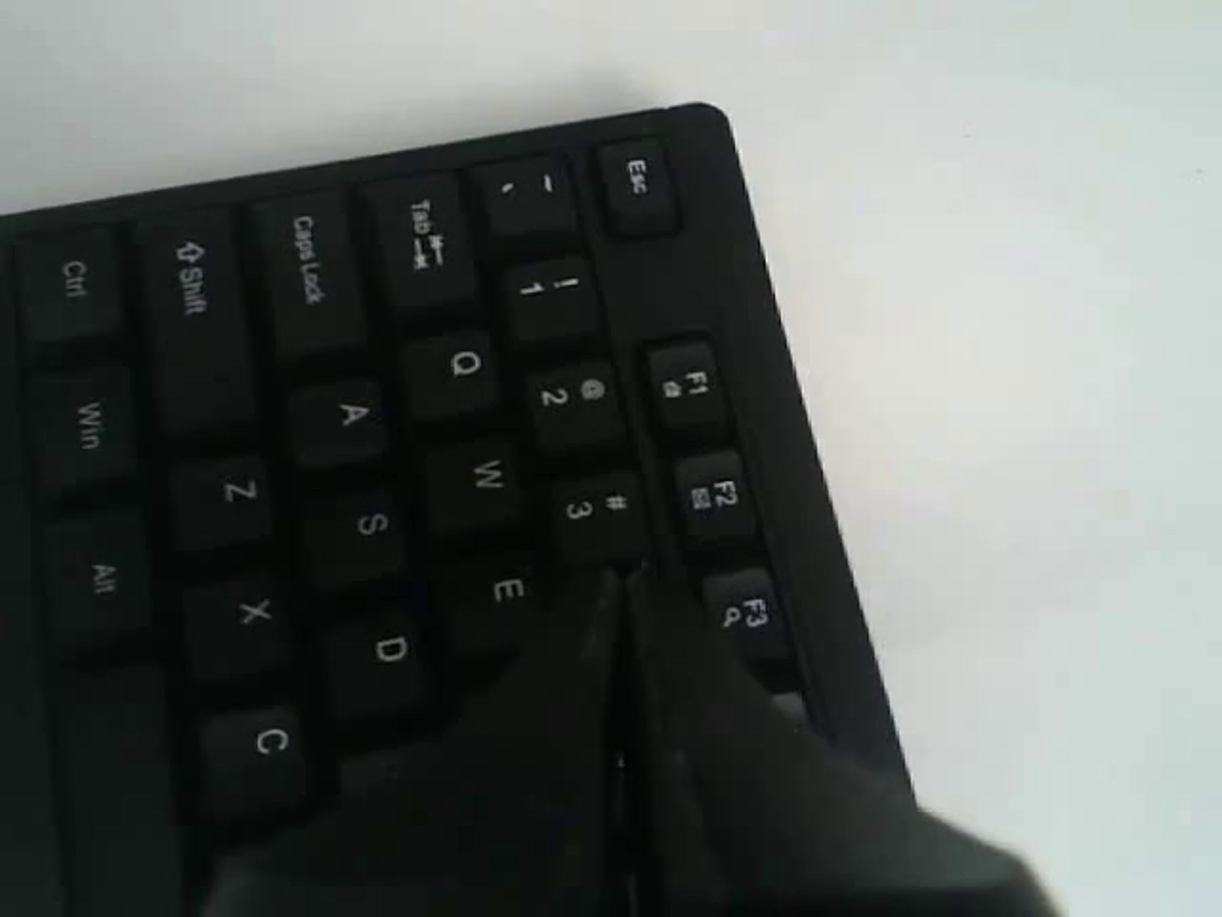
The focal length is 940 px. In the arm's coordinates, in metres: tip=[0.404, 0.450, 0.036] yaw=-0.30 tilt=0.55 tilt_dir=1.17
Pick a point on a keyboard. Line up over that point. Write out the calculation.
Keyboard: at (329, 411)
Going straight down, the gripper lands at: (607, 670)
Error right in the picture ≈ -0.044 m
Error up in the picture ≈ 0.039 m
Picture right, in the arm's axes = (cos(yaw), sin(yaw)) = (cos(-0.30), sin(-0.30)) = (0.955, -0.296)
Picture up, in the arm's axes = (-sin(yaw), cos(yaw)) = (0.296, 0.955)
Move = error right × picture right + error up × picture up = -0.044 × (0.955, -0.296) + 0.039 × (0.296, 0.955) = (-0.030, 0.050) m
Goal = tip + move = (0.404, 0.450) + (-0.030, 0.050) = (0.374, 0.500) m
Distance to move = √((-0.030)² + 0.050²) = 0.058 m
Lined up before the move (within 0.02 m)? 0.058 ≥ 0.02, so no
